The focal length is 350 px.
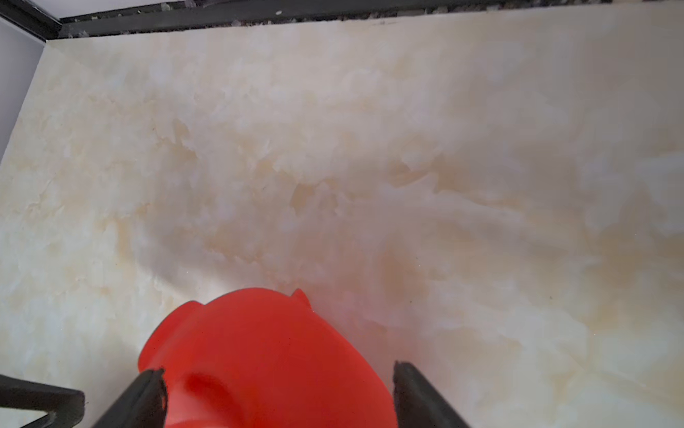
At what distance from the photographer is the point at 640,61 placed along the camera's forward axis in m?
0.176

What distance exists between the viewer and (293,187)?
0.735 feet

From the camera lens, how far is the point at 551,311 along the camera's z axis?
170 millimetres

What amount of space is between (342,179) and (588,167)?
0.114 metres

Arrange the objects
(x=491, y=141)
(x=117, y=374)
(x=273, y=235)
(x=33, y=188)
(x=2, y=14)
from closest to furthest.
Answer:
1. (x=491, y=141)
2. (x=273, y=235)
3. (x=117, y=374)
4. (x=33, y=188)
5. (x=2, y=14)

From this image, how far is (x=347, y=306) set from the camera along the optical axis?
199 mm

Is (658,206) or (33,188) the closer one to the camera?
(658,206)

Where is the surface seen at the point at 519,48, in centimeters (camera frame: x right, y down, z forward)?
(8.9, -8.0, 19.4)

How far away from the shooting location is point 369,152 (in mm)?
211

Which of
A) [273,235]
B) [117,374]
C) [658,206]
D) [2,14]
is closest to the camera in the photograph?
[658,206]

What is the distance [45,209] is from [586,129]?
0.456 m

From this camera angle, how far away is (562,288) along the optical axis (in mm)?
170

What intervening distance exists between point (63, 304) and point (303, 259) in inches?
9.84

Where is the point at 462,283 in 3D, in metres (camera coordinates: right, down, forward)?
(0.055, 0.030, 0.183)

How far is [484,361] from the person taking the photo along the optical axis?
174 mm

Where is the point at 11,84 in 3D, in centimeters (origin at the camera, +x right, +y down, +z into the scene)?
(-47.5, -17.3, 40.9)

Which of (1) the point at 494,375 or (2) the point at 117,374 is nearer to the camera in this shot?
(1) the point at 494,375

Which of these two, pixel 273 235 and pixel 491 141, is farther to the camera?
pixel 273 235

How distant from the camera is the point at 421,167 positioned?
0.199 metres

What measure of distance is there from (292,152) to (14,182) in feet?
1.303

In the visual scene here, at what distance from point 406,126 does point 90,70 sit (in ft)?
1.210

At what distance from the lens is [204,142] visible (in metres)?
0.259

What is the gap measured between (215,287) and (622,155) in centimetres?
22.5
